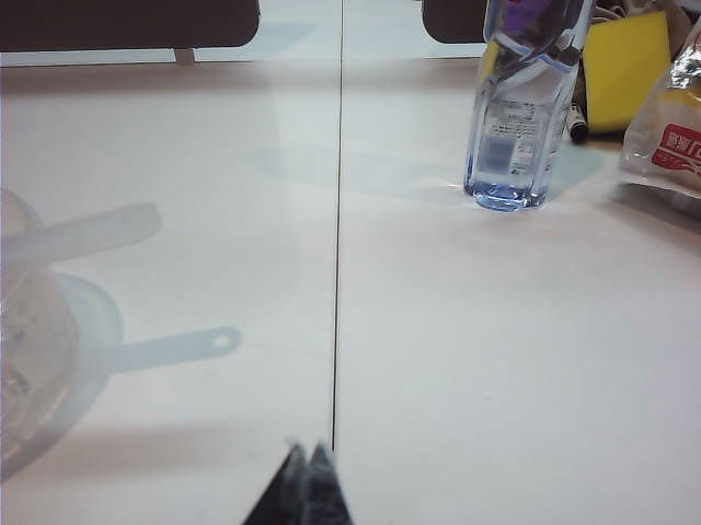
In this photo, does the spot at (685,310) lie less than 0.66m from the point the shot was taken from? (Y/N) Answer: Y
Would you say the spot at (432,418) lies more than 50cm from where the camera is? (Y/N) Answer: N
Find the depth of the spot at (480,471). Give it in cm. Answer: roughly 21.0cm
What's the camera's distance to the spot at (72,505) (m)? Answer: roughly 0.201m
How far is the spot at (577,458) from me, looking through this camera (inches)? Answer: roughly 8.4in
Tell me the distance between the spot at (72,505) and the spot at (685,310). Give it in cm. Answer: roughly 32.0cm
